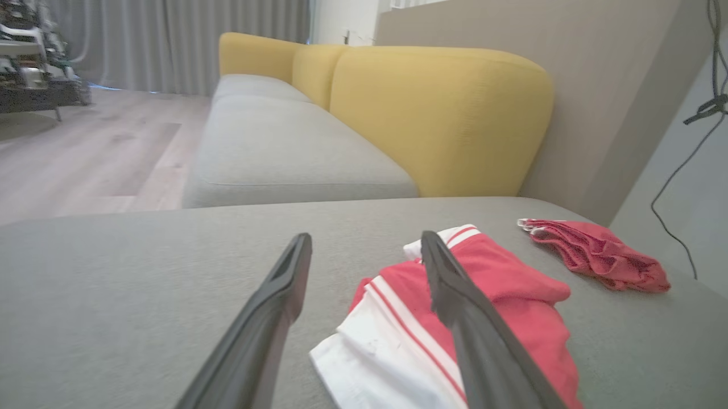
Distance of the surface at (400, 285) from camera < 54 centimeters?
Yes.
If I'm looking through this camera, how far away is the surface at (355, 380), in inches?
7.4 inches.
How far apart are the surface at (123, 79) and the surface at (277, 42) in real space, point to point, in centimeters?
182.5 centimeters.
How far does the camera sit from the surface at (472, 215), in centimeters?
49.6 centimeters.
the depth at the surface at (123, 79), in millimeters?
2843 millimeters.
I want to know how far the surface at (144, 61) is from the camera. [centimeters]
284.6 centimeters.
